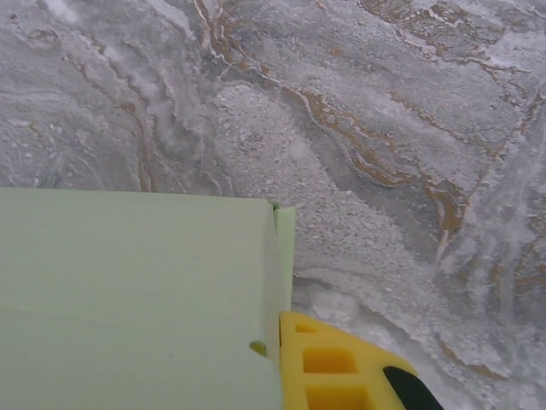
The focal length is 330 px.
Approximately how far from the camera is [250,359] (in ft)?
0.214

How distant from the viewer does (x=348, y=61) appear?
0.218m

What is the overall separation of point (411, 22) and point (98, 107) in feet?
0.711

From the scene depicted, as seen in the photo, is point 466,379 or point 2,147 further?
point 2,147

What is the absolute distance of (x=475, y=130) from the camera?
0.203 m

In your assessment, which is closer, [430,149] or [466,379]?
[466,379]

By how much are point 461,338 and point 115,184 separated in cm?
21.3

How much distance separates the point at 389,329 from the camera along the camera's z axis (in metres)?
0.176

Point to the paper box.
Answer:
(129, 291)

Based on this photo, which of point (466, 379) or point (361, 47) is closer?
point (466, 379)

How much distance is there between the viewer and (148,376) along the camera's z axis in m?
0.061

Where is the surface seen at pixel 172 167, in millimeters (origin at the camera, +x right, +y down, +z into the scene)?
(-62, -23, 203)

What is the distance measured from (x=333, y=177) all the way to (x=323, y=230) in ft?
0.107

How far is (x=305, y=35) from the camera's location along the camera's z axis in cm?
22.4

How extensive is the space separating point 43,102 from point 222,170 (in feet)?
0.427

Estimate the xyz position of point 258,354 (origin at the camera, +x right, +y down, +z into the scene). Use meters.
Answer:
(-0.003, 0.031, 0.069)

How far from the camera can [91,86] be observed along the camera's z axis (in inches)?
8.64

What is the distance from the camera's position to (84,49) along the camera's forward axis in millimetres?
227
